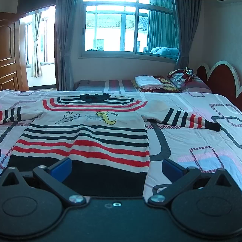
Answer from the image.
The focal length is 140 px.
From the camera's viewpoint, the farther of the bed sheet at pixel (214, 141) and the red headboard at pixel (228, 83) is the red headboard.
In the depth comparison of the spot at pixel (51, 92) and the spot at pixel (85, 185), the closer one is the spot at pixel (85, 185).
The spot at pixel (114, 59) is at a depth of 2.04 m.
Measured from the camera, the spot at pixel (146, 70) is 2.16 m away.
distance from the red headboard at pixel (228, 83) to the spot at pixel (85, 185) is roughly 1.96 m
Between the spot at pixel (130, 23) and the spot at pixel (140, 102), the object deeper in the scene is the spot at pixel (130, 23).
